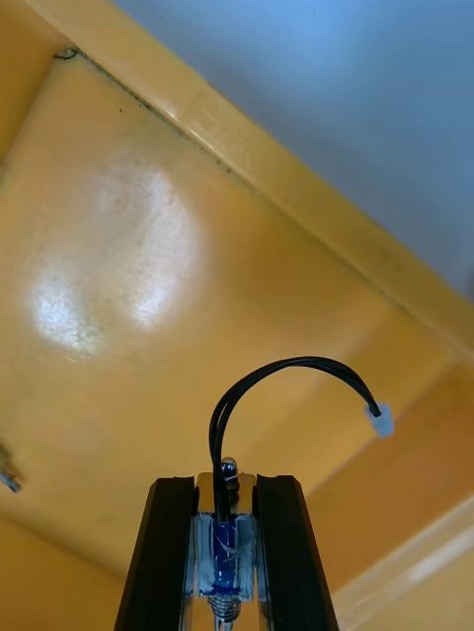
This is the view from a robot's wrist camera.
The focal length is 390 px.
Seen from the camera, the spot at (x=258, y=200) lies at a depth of 20 cm.
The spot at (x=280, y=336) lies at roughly 23 cm from the camera.
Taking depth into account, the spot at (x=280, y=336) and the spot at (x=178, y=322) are 6 cm apart.
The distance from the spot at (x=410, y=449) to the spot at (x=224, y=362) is 12 cm.
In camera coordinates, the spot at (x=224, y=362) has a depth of 23 cm.
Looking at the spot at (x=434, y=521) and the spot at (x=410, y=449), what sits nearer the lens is the spot at (x=434, y=521).
